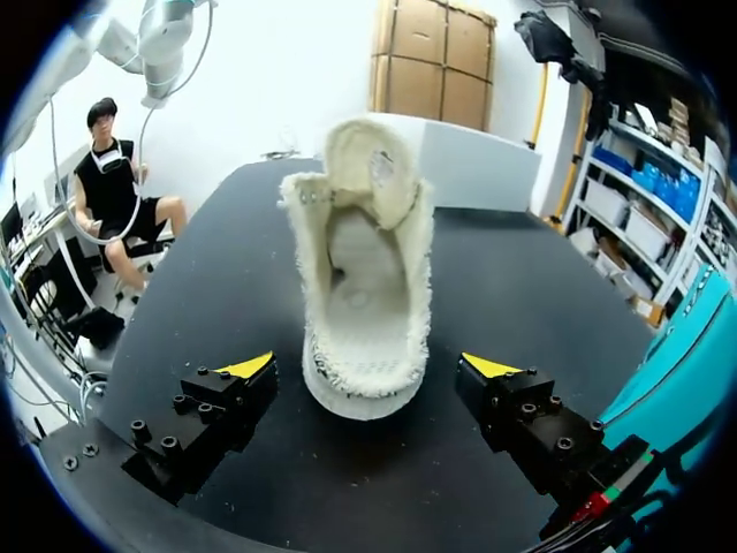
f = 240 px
How do the surface at (355, 67) and the shoe seen at (359, 289) compare, which is closer to the camera?
(a) the shoe seen at (359, 289) (b) the surface at (355, 67)

(a) the shoe seen at (359, 289)

Estimate how far the surface at (281, 157) lies from the shoe seen at (359, 289) in the physical scene.
(a) 2.716 metres (b) 0.649 metres (c) 1.327 metres (d) 0.317 metres

(c) 1.327 metres

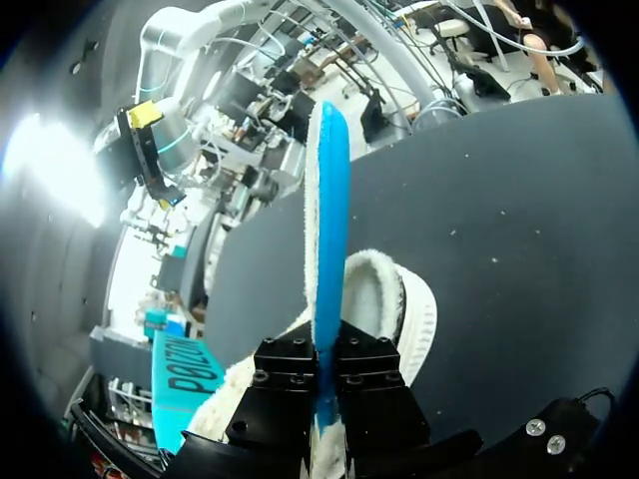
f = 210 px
How do the insole seen at (328, 199) and the surface at (229, 200) compare, which is closer to the camera?
(a) the surface at (229, 200) (b) the insole seen at (328, 199)

(b) the insole seen at (328, 199)

Estimate how far the insole seen at (328, 199) lies from the surface at (229, 200) in the physical scene.
(a) 0.519 metres (b) 3.272 metres (c) 1.771 metres (d) 0.959 metres

(b) 3.272 metres

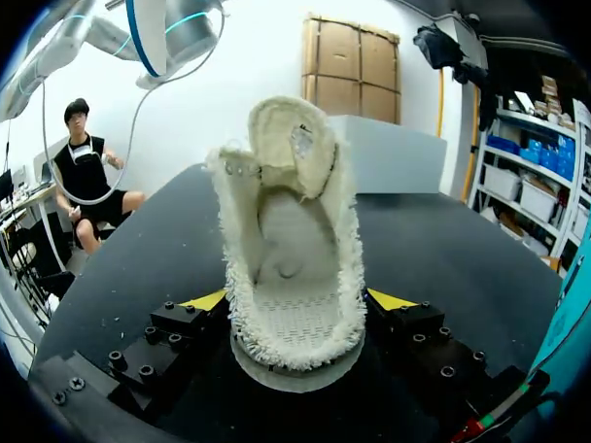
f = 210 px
How do the surface at (364, 349) and the surface at (356, 342) compare, which is closer to the camera?
(a) the surface at (364, 349) (b) the surface at (356, 342)

(b) the surface at (356, 342)

Estimate how far the surface at (191, 188) lies from the surface at (354, 55) in the physical scene.
(a) 2.808 metres (b) 1.530 metres (c) 0.833 metres (d) 0.454 metres

(b) 1.530 metres

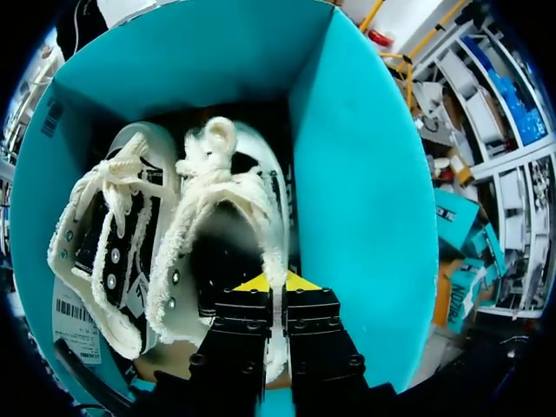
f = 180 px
How do the surface at (173, 137) and the box seen at (366, 174) compare, which is closer to the camera?
(a) the box seen at (366, 174) (b) the surface at (173, 137)

(a) the box seen at (366, 174)

Estimate how far the box seen at (366, 174) lies from the surface at (173, 137) in the physical scene.
(a) 0.062 metres (b) 0.196 metres (c) 0.110 metres

(b) 0.196 metres

